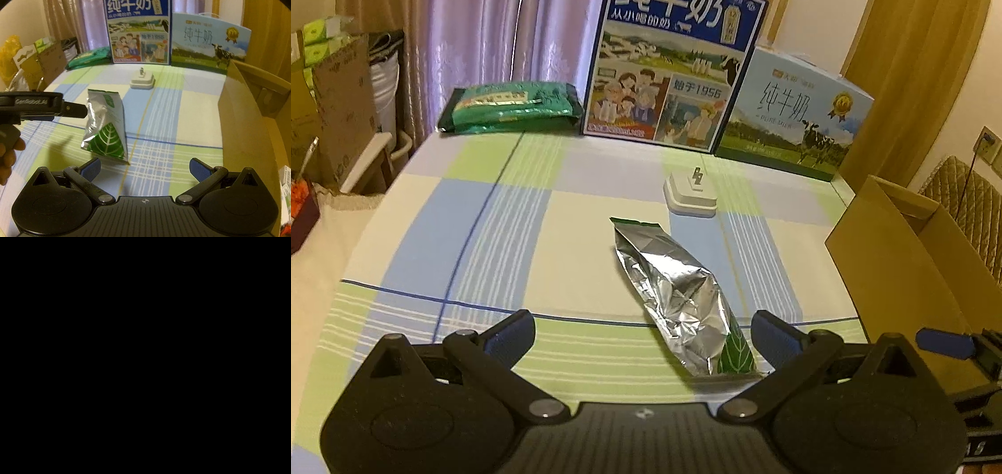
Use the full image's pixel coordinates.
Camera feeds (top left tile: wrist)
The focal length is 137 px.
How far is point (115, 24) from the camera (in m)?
0.36
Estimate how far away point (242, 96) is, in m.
0.16
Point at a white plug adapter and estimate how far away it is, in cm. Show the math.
Pixel: (142, 82)
Edges: (133, 75), (153, 86)
Size in the image = sqrt((153 - 133)^2 + (86 - 75)^2) = 23 px
True size: about 6.3 cm
Distance = focal length * true size / size in the image = 137 * 6.3 / 23 = 37.5 cm
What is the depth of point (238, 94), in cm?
18.3
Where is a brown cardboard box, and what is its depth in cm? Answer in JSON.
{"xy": [242, 131], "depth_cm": 15.8}
